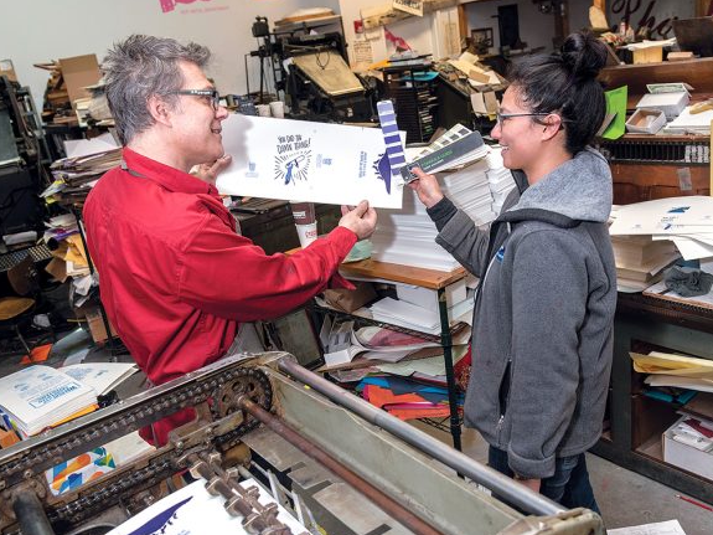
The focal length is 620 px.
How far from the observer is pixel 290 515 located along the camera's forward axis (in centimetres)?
85

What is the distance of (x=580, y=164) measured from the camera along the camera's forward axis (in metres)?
1.27

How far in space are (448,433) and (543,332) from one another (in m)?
1.44

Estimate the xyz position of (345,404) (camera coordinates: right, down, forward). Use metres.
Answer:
(-0.02, 0.21, 0.95)

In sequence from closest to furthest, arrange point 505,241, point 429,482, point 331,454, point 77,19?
1. point 429,482
2. point 331,454
3. point 505,241
4. point 77,19

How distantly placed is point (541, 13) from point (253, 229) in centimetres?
471

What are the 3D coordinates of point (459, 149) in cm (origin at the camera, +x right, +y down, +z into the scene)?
(27, -31, 163)

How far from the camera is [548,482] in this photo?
1379 mm

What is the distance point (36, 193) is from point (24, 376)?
8.10 feet

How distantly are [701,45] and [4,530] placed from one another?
8.45 feet

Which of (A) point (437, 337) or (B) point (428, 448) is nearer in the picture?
(B) point (428, 448)

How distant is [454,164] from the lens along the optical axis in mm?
1637

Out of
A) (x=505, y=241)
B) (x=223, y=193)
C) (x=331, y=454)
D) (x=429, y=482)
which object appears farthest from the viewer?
(x=223, y=193)

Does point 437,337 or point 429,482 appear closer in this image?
point 429,482

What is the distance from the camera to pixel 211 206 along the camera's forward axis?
5.02ft

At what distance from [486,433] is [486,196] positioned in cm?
73

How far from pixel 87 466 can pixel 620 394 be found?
174 cm

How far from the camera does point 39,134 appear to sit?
4.70 m

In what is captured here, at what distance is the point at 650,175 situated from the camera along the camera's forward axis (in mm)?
2145

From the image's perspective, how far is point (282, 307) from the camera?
4.98 ft

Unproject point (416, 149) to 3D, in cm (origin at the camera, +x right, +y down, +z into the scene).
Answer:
(19, -37, 193)

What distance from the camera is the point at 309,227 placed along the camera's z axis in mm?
1989

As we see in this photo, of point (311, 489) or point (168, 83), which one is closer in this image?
point (311, 489)
